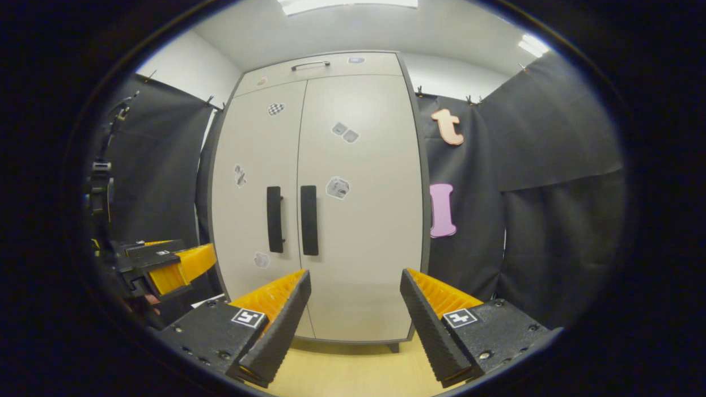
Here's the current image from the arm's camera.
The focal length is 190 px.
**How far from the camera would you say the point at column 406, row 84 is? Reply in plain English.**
The point at column 406, row 84 lies at roughly 13.9 in from the camera.

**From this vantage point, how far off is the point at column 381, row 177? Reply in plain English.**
The camera depth at the point at column 381, row 177 is 13.6 in.

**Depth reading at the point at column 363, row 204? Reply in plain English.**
Seen from the camera, the point at column 363, row 204 lies at a depth of 13.6 in.

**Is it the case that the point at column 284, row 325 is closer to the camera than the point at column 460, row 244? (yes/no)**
Yes

